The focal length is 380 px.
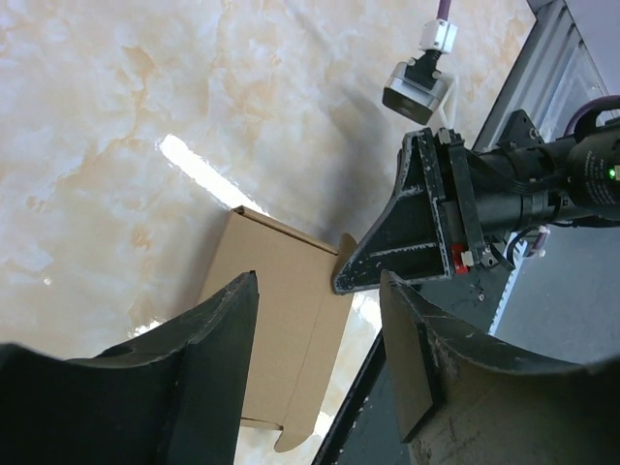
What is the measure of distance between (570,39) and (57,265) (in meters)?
0.676

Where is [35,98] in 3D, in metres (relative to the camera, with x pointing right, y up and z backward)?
(-0.156, 0.075, -0.209)

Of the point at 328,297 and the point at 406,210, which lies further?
the point at 328,297

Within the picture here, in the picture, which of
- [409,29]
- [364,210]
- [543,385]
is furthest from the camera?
[409,29]

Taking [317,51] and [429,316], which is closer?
[429,316]

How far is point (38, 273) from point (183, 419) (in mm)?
190

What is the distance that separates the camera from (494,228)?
258 millimetres

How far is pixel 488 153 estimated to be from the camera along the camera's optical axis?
10.43 inches

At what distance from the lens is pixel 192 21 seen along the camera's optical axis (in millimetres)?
257

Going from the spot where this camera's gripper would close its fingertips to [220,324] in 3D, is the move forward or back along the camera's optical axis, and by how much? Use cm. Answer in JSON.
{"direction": "back", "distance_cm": 5.5}

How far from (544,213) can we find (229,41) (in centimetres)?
25.0

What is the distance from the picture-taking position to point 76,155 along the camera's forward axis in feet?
0.718

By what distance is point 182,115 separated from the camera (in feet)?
0.827

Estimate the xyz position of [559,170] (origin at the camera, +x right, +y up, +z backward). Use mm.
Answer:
(157, 40, -240)

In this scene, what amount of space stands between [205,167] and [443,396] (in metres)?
0.226

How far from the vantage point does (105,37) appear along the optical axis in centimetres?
22.8

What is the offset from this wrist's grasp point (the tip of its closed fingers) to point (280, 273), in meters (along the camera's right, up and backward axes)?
(-0.024, -0.009, -0.110)

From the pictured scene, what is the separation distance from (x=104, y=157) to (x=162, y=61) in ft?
0.244

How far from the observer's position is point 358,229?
33.0cm

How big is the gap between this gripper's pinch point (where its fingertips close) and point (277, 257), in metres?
0.112

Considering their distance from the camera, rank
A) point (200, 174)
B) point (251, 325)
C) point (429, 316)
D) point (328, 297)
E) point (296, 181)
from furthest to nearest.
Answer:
point (296, 181), point (328, 297), point (200, 174), point (251, 325), point (429, 316)

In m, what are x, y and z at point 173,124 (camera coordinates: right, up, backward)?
(-0.093, 0.072, -0.249)

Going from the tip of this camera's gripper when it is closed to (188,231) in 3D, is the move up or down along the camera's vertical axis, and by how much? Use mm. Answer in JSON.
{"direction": "up", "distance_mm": 21}

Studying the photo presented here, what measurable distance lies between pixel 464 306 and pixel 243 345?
330 mm

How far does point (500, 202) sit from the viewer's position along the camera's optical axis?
249mm

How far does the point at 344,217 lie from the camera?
32.2 cm

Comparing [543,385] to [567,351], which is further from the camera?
[567,351]
